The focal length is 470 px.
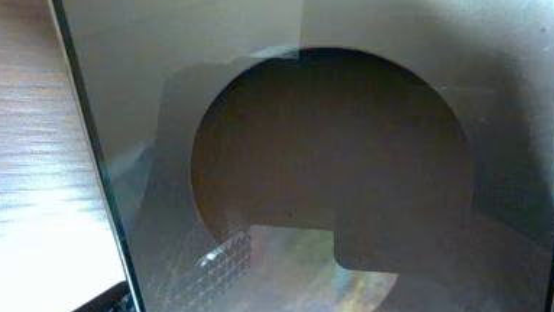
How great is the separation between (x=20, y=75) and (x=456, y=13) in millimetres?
141

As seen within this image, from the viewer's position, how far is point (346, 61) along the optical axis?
69mm

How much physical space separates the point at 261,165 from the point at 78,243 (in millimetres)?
123

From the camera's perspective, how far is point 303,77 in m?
0.072

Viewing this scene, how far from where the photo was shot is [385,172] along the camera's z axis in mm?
75

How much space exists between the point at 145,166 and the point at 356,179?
35mm

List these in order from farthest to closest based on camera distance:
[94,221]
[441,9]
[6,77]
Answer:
[94,221] → [6,77] → [441,9]

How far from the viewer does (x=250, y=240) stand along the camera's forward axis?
8.3 centimetres

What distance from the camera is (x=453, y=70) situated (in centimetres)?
6.6

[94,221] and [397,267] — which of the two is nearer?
[397,267]

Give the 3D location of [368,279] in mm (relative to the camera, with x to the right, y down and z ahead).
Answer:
(16, 22, 82)

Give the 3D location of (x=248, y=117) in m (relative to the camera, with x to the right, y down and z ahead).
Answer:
(-0.004, -0.006, 0.076)

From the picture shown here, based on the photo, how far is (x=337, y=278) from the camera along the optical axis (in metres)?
0.083

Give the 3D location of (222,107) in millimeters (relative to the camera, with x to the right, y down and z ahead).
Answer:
(-8, -8, 76)

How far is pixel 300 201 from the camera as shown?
79 mm

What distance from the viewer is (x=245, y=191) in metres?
0.080

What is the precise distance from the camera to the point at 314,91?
72 millimetres

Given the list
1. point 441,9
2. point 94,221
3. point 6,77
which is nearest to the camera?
point 441,9

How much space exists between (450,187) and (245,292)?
4.1cm

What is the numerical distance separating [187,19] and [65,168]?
0.117 m

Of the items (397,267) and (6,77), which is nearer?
(397,267)

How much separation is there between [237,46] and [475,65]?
3.5cm
